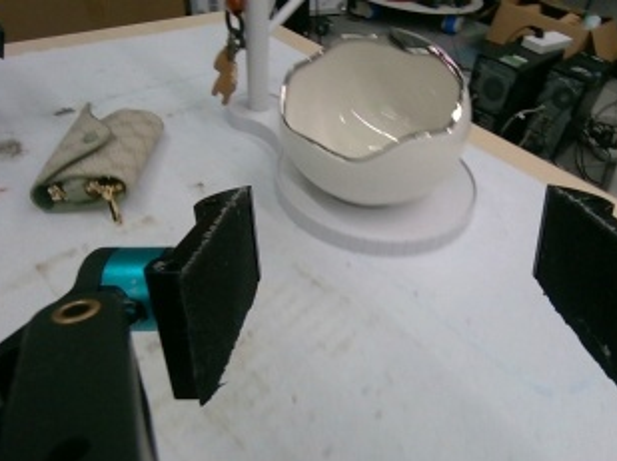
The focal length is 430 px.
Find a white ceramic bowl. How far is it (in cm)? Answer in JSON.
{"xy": [374, 114], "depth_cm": 35.3}
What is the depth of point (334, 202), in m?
0.319
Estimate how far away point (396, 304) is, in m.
0.279
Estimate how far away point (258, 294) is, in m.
0.267
